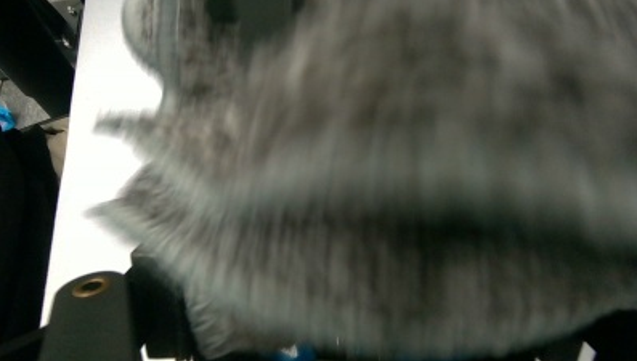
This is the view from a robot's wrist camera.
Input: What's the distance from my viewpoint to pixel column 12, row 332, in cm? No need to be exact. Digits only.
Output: 17
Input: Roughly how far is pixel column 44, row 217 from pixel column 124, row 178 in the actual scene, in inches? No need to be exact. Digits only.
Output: 5
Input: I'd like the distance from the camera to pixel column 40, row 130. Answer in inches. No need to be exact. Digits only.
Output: 11
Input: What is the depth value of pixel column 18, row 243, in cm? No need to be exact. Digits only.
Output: 19
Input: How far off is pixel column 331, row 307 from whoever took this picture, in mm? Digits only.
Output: 50
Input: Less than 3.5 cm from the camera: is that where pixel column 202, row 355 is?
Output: no
